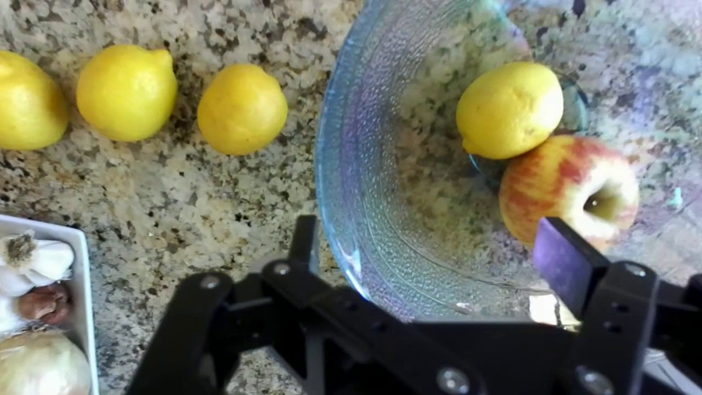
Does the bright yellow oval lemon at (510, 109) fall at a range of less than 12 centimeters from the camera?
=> No
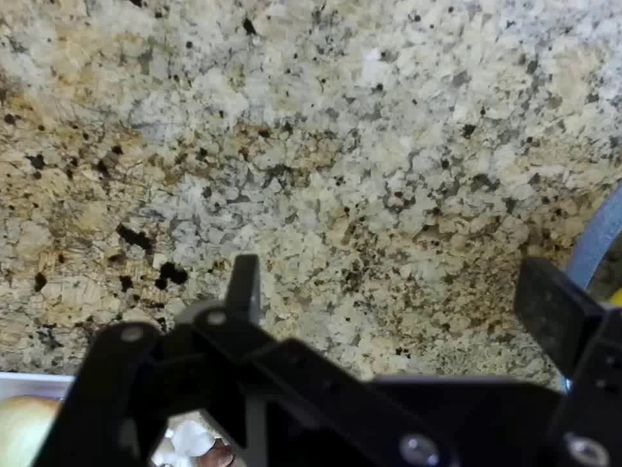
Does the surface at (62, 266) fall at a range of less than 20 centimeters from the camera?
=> No
